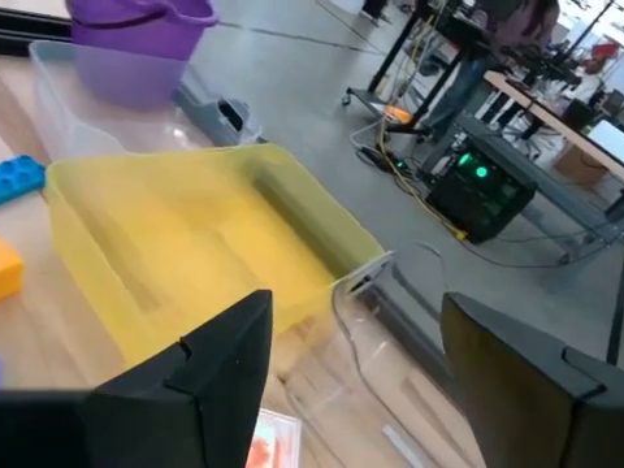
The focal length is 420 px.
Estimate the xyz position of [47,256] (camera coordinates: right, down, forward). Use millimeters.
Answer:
(-204, 18, 329)

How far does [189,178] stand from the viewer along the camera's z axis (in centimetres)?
42.4

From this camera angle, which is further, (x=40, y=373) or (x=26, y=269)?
(x=26, y=269)

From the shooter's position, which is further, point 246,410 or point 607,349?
point 607,349

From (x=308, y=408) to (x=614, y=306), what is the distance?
3.531m

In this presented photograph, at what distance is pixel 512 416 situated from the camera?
73 millimetres

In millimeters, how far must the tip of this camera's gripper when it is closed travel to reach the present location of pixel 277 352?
270

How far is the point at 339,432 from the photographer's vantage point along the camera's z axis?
334 millimetres

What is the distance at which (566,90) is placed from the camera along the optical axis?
8.543 ft

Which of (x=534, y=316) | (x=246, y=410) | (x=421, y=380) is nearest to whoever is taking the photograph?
(x=246, y=410)

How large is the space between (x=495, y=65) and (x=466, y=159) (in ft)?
2.182

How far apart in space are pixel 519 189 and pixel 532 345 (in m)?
2.756

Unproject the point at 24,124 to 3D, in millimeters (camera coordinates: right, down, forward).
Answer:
(-284, -108, 420)

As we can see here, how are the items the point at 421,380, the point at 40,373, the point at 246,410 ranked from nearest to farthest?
the point at 246,410
the point at 40,373
the point at 421,380

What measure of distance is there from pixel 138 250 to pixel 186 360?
1.090 ft

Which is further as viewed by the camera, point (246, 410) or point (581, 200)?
point (581, 200)

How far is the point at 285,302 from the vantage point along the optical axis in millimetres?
410

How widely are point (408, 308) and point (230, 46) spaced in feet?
10.788

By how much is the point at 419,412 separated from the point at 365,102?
3198 millimetres

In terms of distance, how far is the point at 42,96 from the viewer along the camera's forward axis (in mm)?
379

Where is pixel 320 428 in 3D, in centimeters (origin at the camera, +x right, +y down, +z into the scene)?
(0.7, 15.2, 32.9)

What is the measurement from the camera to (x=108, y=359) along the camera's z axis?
0.295m

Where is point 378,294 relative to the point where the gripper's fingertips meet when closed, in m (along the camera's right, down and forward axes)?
(0.059, 0.046, 0.342)

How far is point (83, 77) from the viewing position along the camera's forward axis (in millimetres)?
441

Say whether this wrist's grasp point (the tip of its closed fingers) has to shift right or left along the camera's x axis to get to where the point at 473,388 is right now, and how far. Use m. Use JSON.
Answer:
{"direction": "right", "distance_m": 0.021}

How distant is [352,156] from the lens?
2.846 meters

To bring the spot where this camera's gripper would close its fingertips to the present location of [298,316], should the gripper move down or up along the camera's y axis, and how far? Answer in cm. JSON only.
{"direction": "down", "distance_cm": 5.2}
